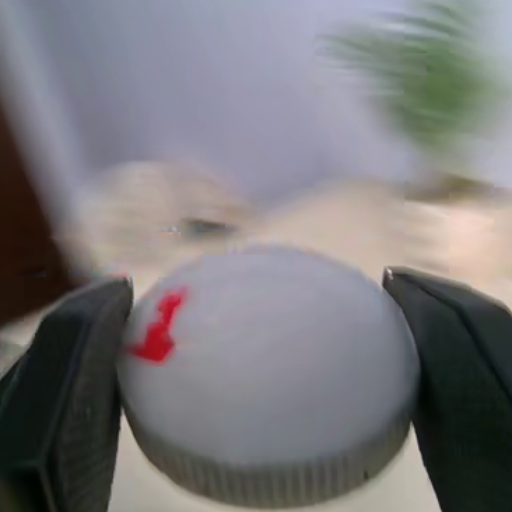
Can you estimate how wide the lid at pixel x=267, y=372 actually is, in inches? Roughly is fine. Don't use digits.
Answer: Two inches.
